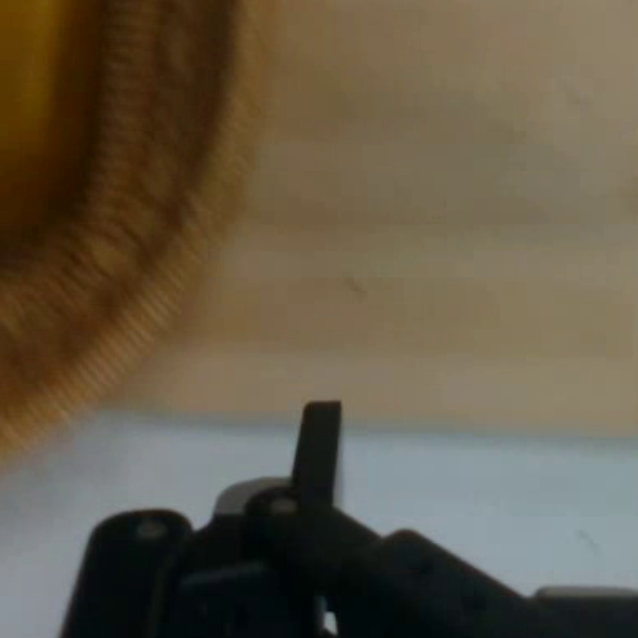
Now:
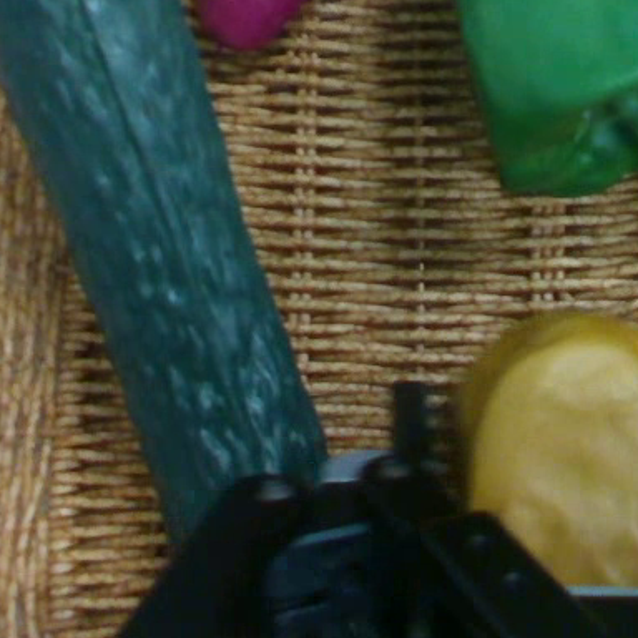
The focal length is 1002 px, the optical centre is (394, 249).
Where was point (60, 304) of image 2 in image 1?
out of view
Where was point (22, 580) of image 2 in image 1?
out of view
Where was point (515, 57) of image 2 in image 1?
out of view
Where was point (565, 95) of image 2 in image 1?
out of view
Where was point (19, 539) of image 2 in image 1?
out of view
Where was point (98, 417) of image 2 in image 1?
out of view
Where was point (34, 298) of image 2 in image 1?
out of view
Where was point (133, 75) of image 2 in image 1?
out of view
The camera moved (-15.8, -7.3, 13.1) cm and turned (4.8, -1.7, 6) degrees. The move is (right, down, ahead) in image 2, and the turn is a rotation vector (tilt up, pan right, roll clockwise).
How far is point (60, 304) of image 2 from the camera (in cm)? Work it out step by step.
Same point in image 1: out of view, so can't triangulate
Estimated depth ≈ 25.1 cm
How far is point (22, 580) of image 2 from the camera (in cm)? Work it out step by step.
Same point in image 1: out of view, so can't triangulate
Estimated depth ≈ 23.8 cm
